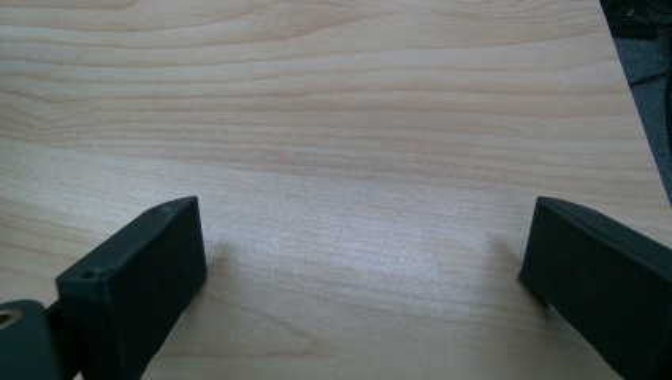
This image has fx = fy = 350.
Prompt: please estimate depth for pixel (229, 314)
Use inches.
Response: Pixel (229, 314) sits about 3.7 inches away.

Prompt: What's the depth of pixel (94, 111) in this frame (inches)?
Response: Looks like 4.9 inches.

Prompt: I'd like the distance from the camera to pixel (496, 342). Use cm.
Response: Pixel (496, 342) sits about 8.9 centimetres away.

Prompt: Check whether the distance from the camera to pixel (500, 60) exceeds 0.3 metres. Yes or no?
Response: No

